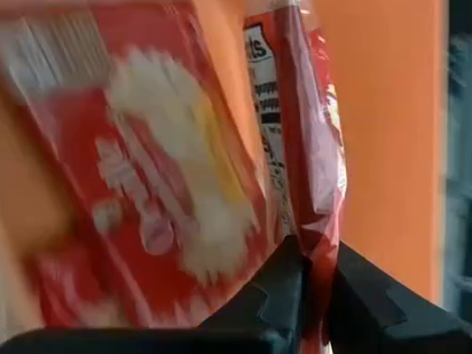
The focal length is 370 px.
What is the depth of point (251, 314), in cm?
6.1
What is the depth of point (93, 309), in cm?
15.5
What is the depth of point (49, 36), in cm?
12.9
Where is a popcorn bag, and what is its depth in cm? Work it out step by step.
Pixel: (96, 61)
Edge pixels: (60, 176), (228, 111)
Size in pixels = sqrt((228 - 60)^2 + (176 - 111)^2) = 180 px
Physical size: about 7.3 cm
Distance = focal length * physical size / size in pixels = 370 * 7.3 / 180 = 15.0 cm
